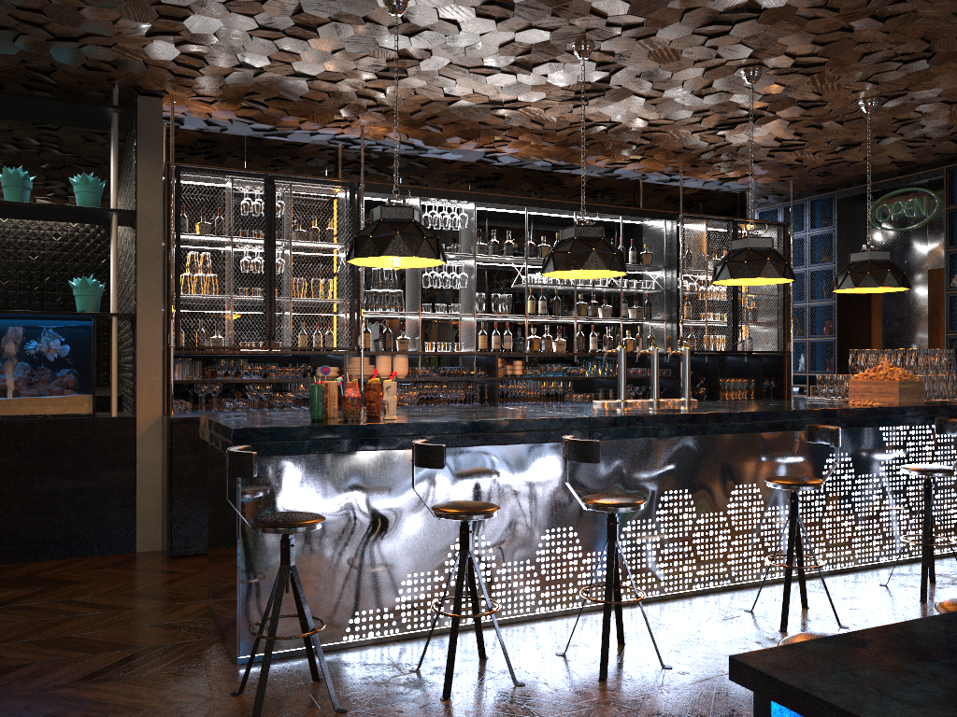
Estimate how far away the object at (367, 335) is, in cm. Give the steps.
Opposite edges: (367, 321), (367, 351)
Actual size ≈ 27.8 cm
Size in the image = 351 − 321 = 30 px
Focal length ≈ 830 px
Depth = focal length × actual size / size in the image = 830 × 27.8 / 30 = 769.1 cm
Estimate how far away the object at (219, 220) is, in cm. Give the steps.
Opposite edges: (218, 207), (218, 236)
Actual size ≈ 24.5 cm
Size in the image = 236 − 207 = 29 px
Depth = focal length × actual size / size in the image = 830 × 24.5 / 29 = 701.2 cm
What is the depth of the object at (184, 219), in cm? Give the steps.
Opposite edges: (184, 205), (184, 233)
Actual size ≈ 23.5 cm
Size in the image = 233 − 205 = 28 px
Depth = focal length × actual size / size in the image = 830 × 23.5 / 28 = 696.6 cm
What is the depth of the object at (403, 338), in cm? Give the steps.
Opposite edges: (404, 320), (402, 352)
Actual size ≈ 30.1 cm
Size in the image = √((404 − 402)² + (352 − 320)²) = 32 px
Depth = focal length × actual size / size in the image = 830 × 30.1 / 32 = 780.7 cm
